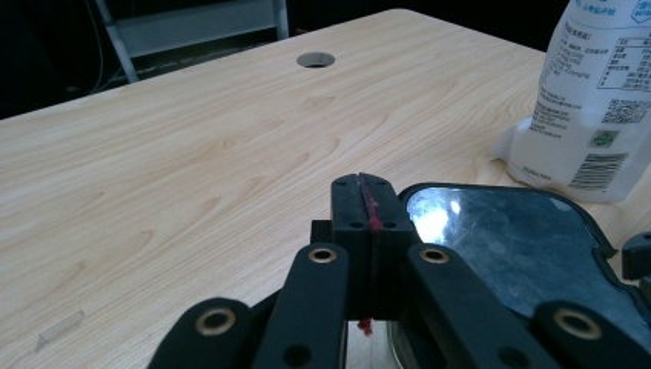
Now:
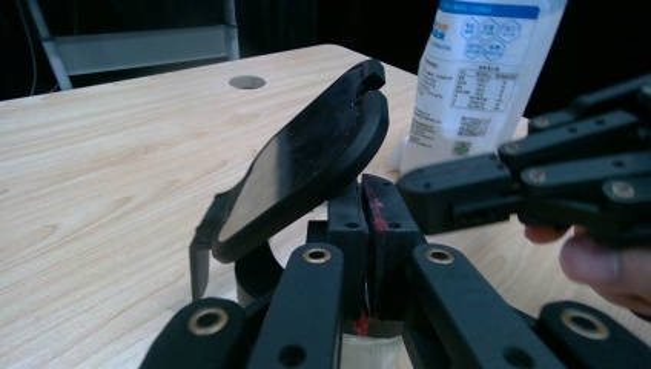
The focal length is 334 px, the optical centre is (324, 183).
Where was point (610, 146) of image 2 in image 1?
out of view
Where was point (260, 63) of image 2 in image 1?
[325, 37]
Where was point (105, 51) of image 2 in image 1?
[160, 31]
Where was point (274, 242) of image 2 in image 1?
hidden
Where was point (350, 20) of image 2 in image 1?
out of view
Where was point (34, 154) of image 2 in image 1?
[121, 153]
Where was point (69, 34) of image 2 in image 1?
[128, 17]
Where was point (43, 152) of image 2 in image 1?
[128, 151]
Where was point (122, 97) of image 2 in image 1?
[192, 85]
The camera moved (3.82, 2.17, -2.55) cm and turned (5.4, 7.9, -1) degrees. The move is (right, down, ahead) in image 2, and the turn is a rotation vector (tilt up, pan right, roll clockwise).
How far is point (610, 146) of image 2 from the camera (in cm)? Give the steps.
In image 1: out of view, so can't triangulate
Depth: about 12.2 cm
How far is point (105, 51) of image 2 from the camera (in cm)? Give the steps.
In image 1: (160, 31)
Lens distortion: small
Corrected for the turn = (160, 31) rotated by (-5.4, -7.9, 1) degrees = (109, 54)
Disparity in x = 109 - 105 = 4 px, too small to triangulate
Depth: about 131.4 cm
